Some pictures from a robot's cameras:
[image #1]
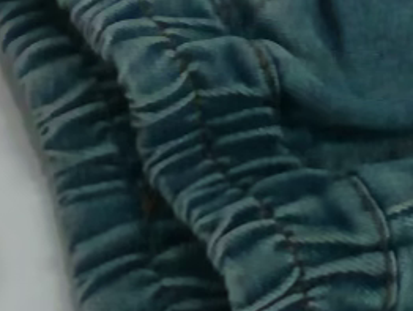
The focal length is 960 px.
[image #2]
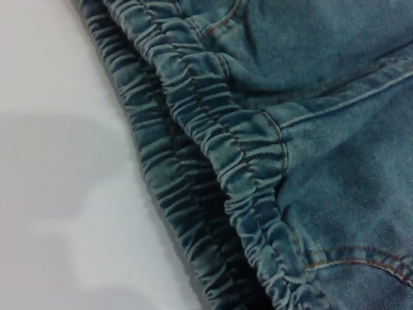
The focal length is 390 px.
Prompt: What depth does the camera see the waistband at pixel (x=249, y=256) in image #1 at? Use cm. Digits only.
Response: 21.8

